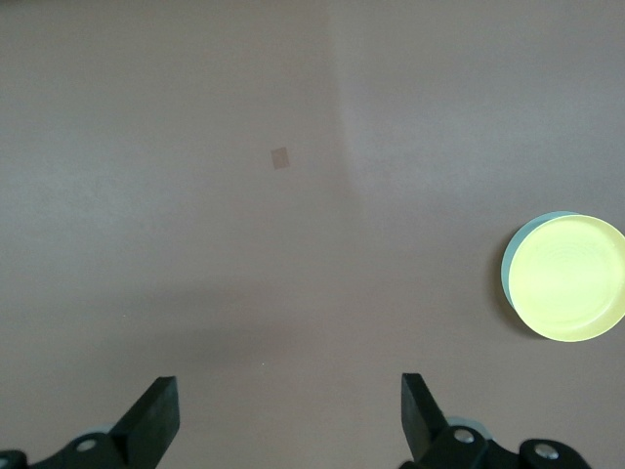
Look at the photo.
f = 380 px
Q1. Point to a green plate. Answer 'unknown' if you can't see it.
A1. <518, 259>

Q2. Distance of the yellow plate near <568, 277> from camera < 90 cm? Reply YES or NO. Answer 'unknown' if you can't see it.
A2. YES

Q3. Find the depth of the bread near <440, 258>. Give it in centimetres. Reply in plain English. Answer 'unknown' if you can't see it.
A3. unknown

